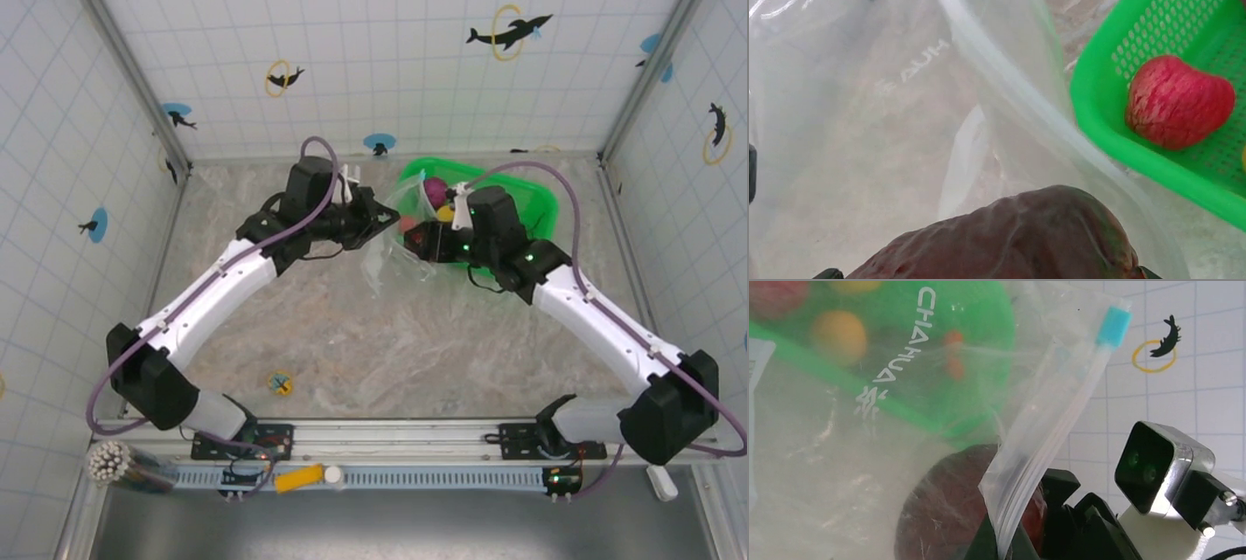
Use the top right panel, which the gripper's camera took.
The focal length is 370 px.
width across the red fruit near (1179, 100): 71 millimeters.
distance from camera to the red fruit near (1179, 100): 257 millimeters.
